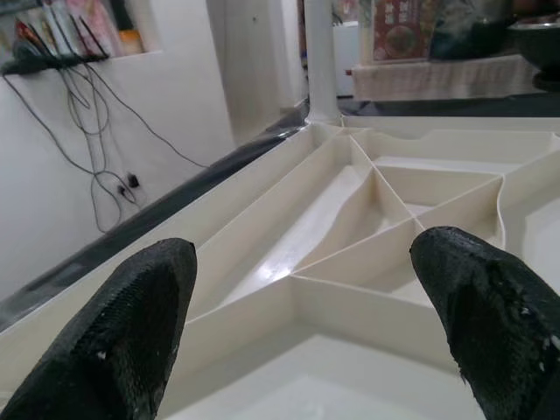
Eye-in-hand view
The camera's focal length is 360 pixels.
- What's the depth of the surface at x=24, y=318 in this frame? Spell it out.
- nineteen centimetres
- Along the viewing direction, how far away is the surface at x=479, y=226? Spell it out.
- twenty-five centimetres
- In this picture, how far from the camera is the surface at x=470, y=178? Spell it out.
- twenty-seven centimetres
